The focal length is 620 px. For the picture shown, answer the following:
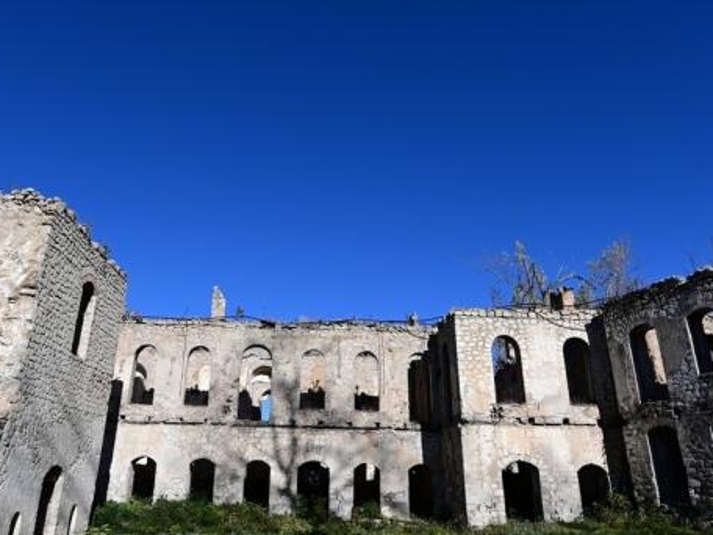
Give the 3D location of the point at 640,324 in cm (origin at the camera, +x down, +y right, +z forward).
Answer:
(162, 803, 1828)

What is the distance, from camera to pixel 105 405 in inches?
590

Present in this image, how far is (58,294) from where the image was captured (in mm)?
12180

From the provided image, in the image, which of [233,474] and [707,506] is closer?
[707,506]

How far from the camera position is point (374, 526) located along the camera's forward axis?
59.6 ft

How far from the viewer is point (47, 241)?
1164 cm

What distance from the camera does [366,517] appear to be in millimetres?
19793

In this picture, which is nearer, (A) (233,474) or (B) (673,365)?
(B) (673,365)

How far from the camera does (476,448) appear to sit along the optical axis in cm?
1842

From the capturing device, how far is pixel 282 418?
21260mm

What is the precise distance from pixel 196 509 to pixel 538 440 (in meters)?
10.2

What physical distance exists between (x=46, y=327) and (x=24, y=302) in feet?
2.48

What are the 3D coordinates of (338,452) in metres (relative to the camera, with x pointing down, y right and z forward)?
(6.22, -0.68, 21.06)

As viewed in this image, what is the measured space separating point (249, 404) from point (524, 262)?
15494mm

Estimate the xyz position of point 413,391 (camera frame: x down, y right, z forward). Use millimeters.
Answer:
(4706, 2073, 23831)

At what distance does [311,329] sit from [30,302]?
12.3 meters

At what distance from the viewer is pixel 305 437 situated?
2116 centimetres

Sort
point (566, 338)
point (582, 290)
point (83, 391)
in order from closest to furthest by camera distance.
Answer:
point (83, 391) < point (566, 338) < point (582, 290)

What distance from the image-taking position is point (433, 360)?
22160mm

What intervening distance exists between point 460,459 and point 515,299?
1424cm

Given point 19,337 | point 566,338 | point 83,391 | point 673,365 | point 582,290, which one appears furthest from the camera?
point 582,290

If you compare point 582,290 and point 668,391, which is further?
point 582,290

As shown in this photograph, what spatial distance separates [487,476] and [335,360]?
6.62 metres
